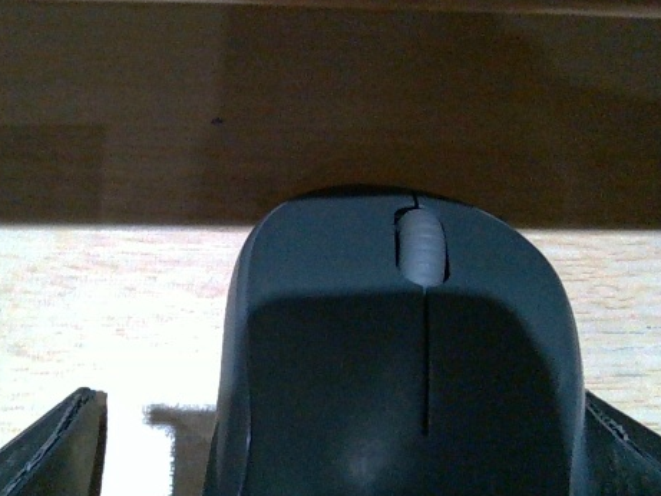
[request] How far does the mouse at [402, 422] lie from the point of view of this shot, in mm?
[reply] 84
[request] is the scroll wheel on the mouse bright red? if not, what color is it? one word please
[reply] gray
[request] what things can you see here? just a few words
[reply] a computer mouse, a wooden surface, gripper fingers
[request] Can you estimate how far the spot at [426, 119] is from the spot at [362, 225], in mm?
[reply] 48
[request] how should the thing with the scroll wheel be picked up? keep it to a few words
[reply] grip it gently by both sides
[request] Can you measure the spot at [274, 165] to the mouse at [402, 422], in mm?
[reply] 67
